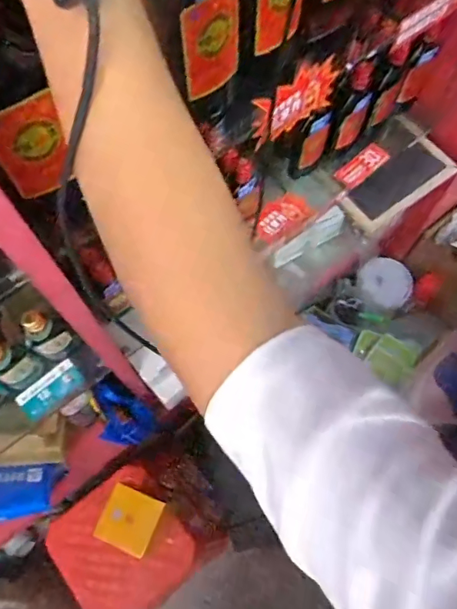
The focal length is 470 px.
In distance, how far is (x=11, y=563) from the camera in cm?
129.9

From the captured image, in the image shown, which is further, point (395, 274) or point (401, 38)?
point (395, 274)

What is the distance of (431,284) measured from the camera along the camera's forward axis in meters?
1.42

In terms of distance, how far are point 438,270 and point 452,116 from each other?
19.97 inches

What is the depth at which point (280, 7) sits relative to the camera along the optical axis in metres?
0.48

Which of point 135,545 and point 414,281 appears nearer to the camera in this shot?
point 135,545

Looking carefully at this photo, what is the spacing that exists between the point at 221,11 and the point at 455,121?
0.79 metres

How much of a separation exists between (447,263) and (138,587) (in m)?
1.19

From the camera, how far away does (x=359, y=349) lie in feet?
4.00

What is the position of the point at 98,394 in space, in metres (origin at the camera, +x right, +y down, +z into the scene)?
(-0.242, 0.169, 0.876)

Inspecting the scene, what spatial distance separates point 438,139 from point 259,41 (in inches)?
29.44

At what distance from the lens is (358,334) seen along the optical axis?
4.083 ft

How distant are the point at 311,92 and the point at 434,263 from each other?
999mm

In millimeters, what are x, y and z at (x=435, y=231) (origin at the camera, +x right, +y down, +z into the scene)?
(611, -217, 1383)

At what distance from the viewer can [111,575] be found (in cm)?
100.4

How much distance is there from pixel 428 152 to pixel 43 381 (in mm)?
892

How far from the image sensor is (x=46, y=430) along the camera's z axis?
0.88 m

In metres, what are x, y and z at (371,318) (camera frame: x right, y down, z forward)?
(0.425, 0.042, 1.397)

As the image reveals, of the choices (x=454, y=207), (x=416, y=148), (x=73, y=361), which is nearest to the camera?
(x=73, y=361)

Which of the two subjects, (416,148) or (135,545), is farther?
(416,148)

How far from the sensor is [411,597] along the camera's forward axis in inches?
7.04

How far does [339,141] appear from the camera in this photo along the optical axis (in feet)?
2.96

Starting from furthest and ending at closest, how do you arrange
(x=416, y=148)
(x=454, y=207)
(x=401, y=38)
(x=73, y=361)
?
(x=454, y=207), (x=416, y=148), (x=73, y=361), (x=401, y=38)
